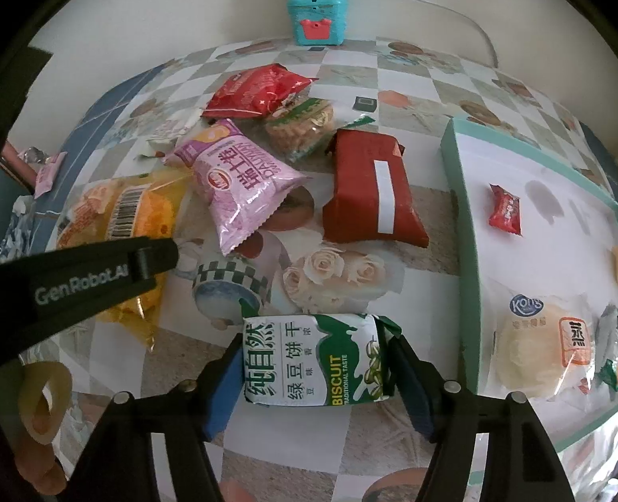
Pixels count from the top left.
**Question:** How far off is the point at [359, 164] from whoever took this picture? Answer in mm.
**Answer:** 129

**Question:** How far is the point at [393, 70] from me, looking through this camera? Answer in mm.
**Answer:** 219

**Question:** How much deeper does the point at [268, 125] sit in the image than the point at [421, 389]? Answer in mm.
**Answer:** 86

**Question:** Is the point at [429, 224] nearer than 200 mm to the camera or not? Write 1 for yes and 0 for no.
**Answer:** 1

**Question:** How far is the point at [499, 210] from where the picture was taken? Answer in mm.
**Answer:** 125

